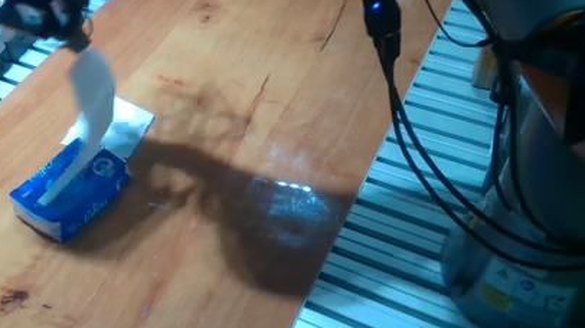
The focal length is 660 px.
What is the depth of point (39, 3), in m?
0.749
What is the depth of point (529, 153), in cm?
67.8
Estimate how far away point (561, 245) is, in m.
0.657
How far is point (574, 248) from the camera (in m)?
0.654
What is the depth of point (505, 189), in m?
0.692
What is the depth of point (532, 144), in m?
0.677
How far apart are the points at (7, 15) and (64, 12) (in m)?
0.077
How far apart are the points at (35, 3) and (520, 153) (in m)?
0.554
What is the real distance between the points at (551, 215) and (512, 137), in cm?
9.2
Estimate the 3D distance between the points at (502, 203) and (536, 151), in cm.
6.4
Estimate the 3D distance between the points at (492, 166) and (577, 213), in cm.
10.2
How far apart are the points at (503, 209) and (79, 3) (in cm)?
53.3
